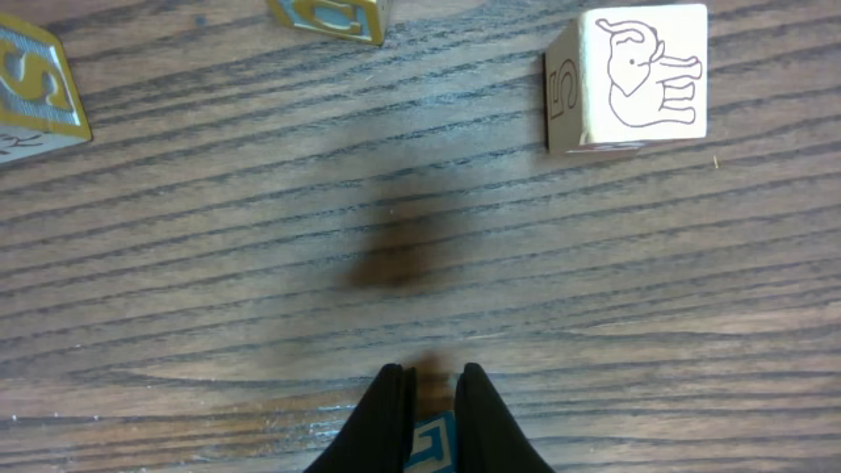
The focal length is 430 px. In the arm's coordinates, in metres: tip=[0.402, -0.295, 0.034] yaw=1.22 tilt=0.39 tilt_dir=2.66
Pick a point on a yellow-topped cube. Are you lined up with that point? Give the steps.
Yellow-topped cube: pixel (42, 113)
Going straight down, the gripper lands at: (411, 336)
Gap right in the picture ≈ -0.095 m
Gap up in the picture ≈ 0.063 m
Picture right, in the arm's axes = (cos(yaw), sin(yaw)) = (cos(1.22), sin(1.22)) = (0.344, 0.939)
Picture up, in the arm's axes = (-sin(yaw), cos(yaw)) = (-0.939, 0.344)
Move = gap right × picture right + gap up × picture up = -0.095 × (0.344, 0.939) + 0.063 × (-0.939, 0.344) = (-0.092, -0.068) m
New position = tip + move = (0.402, -0.295) + (-0.092, -0.068) = (0.310, -0.363) m
Distance to move = √((-0.092)² + (-0.068)²) = 0.114 m
Lined up (within 0.02 m)? 0.114 ≥ 0.02, so no
